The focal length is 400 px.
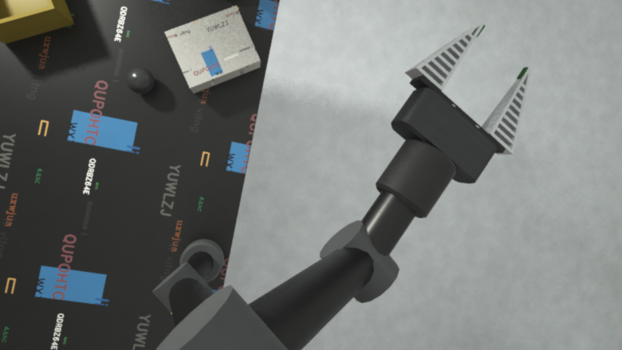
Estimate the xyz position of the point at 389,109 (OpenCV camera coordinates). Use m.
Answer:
(0.334, -0.279, 1.691)

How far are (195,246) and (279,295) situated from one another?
0.460 metres

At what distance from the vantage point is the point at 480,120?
1.752m

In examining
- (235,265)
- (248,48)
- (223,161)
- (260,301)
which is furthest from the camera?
(235,265)

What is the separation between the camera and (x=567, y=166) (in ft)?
5.968

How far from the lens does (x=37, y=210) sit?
26.38 inches

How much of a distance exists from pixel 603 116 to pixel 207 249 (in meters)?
1.975

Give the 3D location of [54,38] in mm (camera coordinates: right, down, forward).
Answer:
(-423, -226, 667)

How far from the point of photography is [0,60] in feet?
2.155

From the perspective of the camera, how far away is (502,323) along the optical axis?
5.869 feet

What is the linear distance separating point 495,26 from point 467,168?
5.405 feet

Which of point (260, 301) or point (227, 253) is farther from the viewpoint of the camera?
point (227, 253)

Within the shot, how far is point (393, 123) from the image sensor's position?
1.315 feet

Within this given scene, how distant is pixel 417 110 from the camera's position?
380mm

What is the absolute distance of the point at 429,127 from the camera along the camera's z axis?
38.2 centimetres

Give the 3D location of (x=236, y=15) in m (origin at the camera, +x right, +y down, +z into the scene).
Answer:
(-0.124, -0.264, 0.663)

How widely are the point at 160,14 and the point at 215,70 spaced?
0.147m

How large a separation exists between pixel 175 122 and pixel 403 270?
51.20 inches

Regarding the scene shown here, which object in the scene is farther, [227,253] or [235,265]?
[235,265]

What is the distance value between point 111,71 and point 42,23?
0.379 ft

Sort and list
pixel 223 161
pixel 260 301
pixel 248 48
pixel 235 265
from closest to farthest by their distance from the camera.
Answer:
pixel 260 301
pixel 248 48
pixel 223 161
pixel 235 265

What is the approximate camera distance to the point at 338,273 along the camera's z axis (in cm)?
30.7
